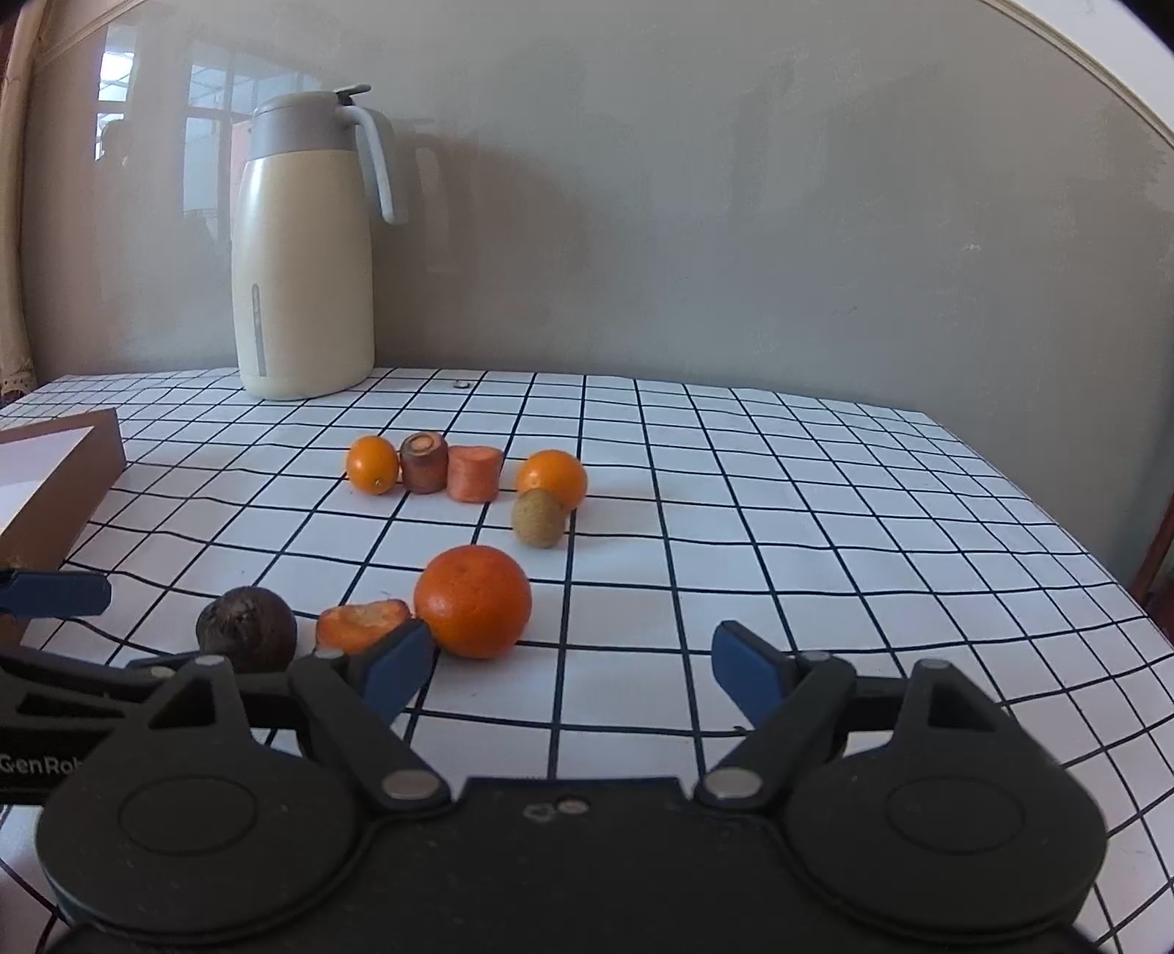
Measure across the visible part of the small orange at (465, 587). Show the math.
Physical size ≈ 4.2 cm
Edge pixels: (441, 553), (509, 647)
Apparent size = √((509 - 441)² + (647 - 553)²) = 116 px
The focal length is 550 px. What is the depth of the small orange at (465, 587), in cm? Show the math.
Depth = focal length × physical size / apparent size = 550 × 4.2 / 116 = 19.9 cm
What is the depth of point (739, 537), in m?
0.285
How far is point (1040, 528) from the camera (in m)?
0.310
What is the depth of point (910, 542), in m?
0.287
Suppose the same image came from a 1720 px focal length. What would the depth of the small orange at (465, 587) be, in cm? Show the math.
Depth = focal length × physical size / apparent size = 1720 × 4.2 / 116 = 62.3 cm
